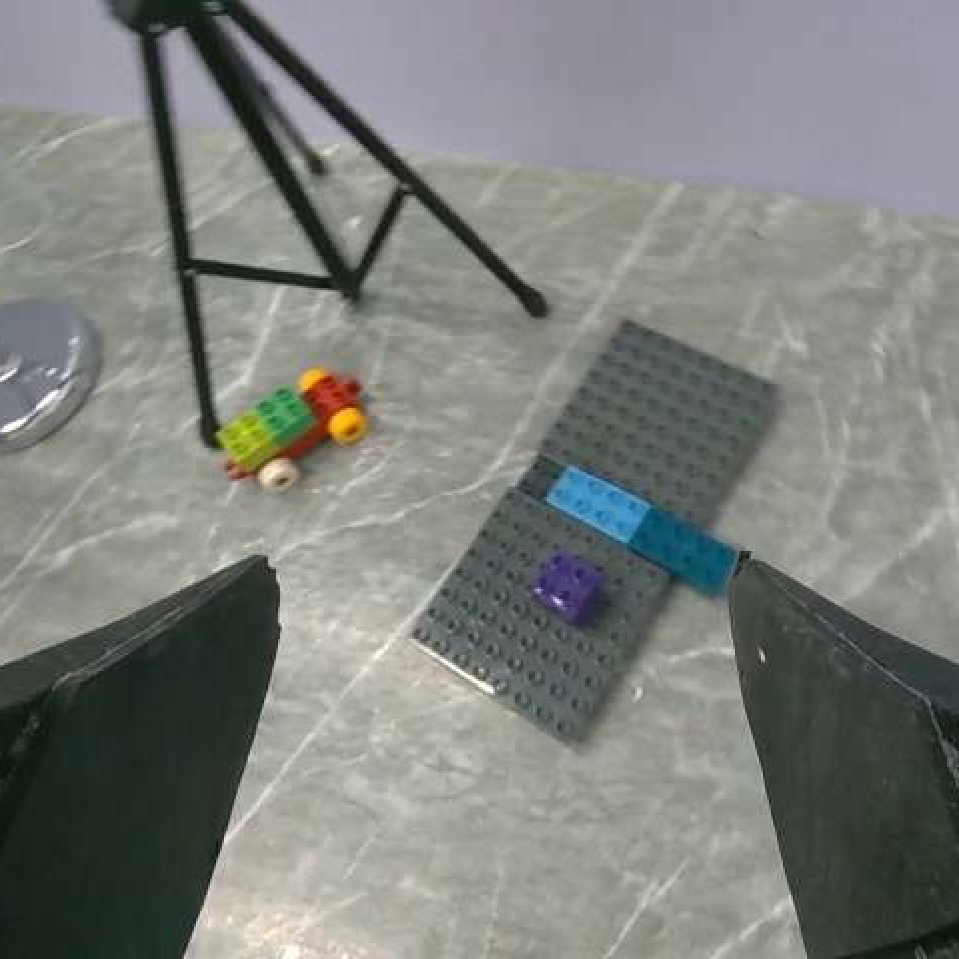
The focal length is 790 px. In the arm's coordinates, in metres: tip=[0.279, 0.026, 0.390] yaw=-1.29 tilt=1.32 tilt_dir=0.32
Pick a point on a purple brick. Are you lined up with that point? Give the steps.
Purple brick: pixel (570, 584)
Going straight down, the gripper lands at: (613, 761)
Error right in the picture ≈ -0.019 m
Error up in the picture ≈ 0.097 m
Picture right, in the arm's axes = (cos(yaw), sin(yaw)) = (cos(-1.29), sin(-1.29)) = (0.277, -0.961)
Picture up, in the arm's axes = (-sin(yaw), cos(yaw)) = (0.961, 0.277)
Move = error right × picture right + error up × picture up = -0.019 × (0.277, -0.961) + 0.097 × (0.961, 0.277) = (0.088, 0.045) m
New position = tip + move = (0.279, 0.026) + (0.088, 0.045) = (0.367, 0.071) m
Distance to move = √(0.088² + 0.045²) = 0.099 m
Lined up (within 0.02 m)? 0.099 ≥ 0.02, so no
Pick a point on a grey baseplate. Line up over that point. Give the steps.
Grey baseplate: pixel (548, 670)
Going straight down, the gripper lands at: (613, 761)
Error right in the picture ≈ -0.038 m
Error up in the picture ≈ 0.054 m
Picture right, in the arm's axes = (cos(yaw), sin(yaw)) = (cos(-1.29), sin(-1.29)) = (0.277, -0.961)
Picture up, in the arm's axes = (-sin(yaw), cos(yaw)) = (0.961, 0.277)
Move = error right × picture right + error up × picture up = -0.038 × (0.277, -0.961) + 0.054 × (0.961, 0.277) = (0.041, 0.051) m
New position = tip + move = (0.279, 0.026) + (0.041, 0.051) = (0.320, 0.077) m
Distance to move = √(0.041² + 0.051²) = 0.065 m
Already lined up (within 0.02 m)? 0.065 ≥ 0.02, so no
